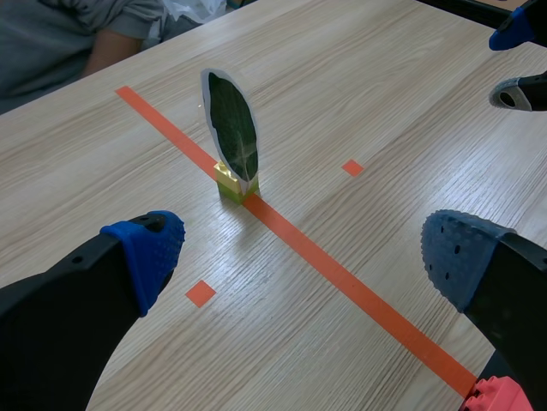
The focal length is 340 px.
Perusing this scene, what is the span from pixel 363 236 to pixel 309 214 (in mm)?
59

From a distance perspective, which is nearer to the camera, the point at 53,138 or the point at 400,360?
the point at 400,360

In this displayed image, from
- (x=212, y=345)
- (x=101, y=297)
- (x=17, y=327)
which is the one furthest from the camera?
(x=212, y=345)

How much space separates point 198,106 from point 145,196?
154 mm

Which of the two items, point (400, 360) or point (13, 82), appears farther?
point (13, 82)

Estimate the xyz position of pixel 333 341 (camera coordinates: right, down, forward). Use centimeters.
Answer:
(5.1, 11.5, 28.0)

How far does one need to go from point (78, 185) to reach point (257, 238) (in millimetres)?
220

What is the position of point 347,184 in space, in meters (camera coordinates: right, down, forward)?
(0.082, -0.024, 0.374)

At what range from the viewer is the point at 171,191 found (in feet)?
1.24

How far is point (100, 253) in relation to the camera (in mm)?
81

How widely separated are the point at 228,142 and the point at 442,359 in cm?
25.6

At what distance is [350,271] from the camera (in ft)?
1.04

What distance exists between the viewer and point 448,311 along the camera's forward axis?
29.0 cm

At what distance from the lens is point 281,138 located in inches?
16.46

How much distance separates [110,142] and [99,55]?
10.65 inches

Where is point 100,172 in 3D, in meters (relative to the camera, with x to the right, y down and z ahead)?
(-0.203, -0.038, 0.396)

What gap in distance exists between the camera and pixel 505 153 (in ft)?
1.28

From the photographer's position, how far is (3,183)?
1.285 ft

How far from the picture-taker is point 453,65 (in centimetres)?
48.9

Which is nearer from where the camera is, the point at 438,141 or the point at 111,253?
the point at 111,253

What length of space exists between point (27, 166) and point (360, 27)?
0.53m

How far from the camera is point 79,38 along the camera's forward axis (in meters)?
0.58

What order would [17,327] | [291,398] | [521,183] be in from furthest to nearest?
[521,183]
[291,398]
[17,327]
